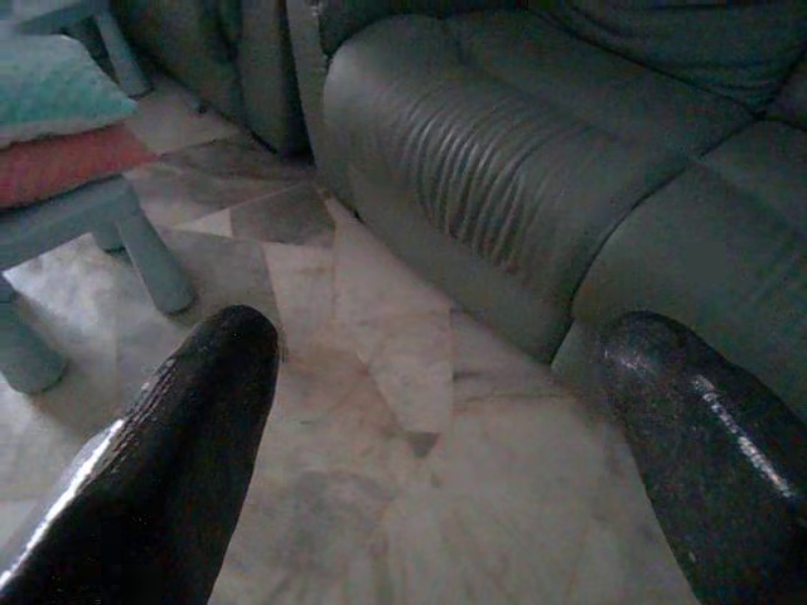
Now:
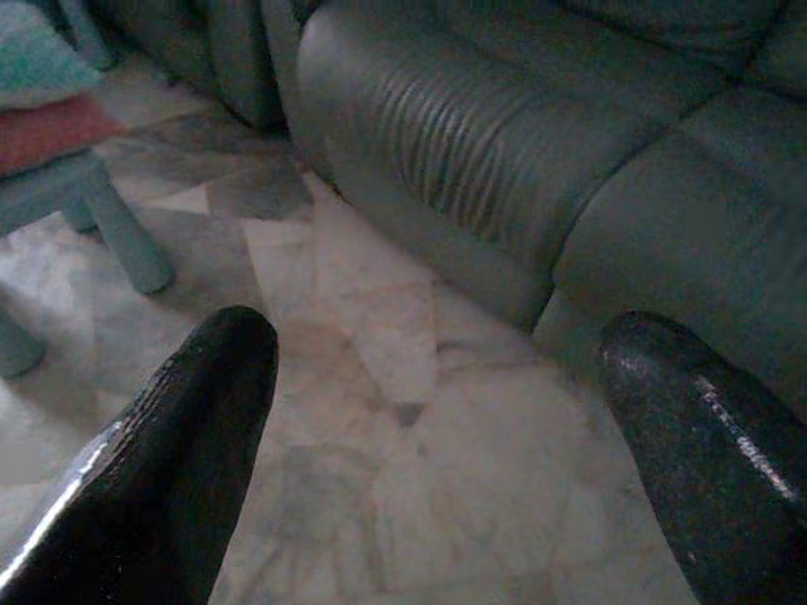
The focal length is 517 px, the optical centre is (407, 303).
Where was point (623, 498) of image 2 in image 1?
[643, 539]
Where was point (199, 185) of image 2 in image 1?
[225, 209]
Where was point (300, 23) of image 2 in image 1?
[328, 55]
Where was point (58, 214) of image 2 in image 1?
[88, 236]
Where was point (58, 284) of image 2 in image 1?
[84, 302]
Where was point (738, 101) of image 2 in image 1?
[762, 136]
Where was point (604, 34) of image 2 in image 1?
[626, 69]
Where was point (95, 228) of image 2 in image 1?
[122, 250]
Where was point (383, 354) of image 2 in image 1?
[400, 382]
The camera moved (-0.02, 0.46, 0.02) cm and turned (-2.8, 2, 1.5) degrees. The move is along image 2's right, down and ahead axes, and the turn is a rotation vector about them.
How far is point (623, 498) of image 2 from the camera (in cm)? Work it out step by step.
In image 1: (643, 539)
Lens distortion: small
Without the rotation = (643, 539) rotated by (2.8, -2, -1.5) degrees = (623, 500)
Shift in y = 500 − 498 = 2 px, too small to triangulate
Depth by eye ≈ 84.0 cm
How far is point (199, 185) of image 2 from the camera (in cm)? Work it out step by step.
In image 1: (225, 209)
Lens distortion: small
Without the rotation = (225, 209) rotated by (2.8, -2, -1.5) degrees = (200, 186)
Shift in x = 200 − 199 = 1 px, too small to triangulate
Depth by eye ≈ 124.0 cm
